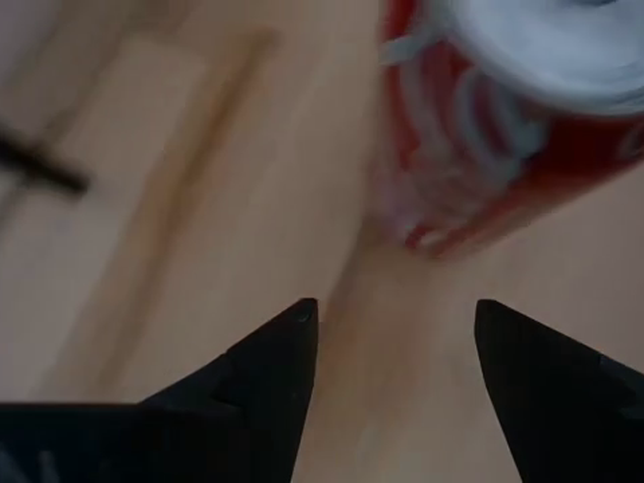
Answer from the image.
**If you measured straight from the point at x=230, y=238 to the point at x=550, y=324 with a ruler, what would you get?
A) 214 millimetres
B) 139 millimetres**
B

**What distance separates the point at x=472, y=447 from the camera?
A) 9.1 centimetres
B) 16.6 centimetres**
B

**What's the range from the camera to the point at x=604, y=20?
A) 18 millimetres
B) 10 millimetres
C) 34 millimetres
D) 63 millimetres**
D

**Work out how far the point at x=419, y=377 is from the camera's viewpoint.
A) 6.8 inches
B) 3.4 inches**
A

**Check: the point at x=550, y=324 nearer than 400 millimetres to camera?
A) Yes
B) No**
A

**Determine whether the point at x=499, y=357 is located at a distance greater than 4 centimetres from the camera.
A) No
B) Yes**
B

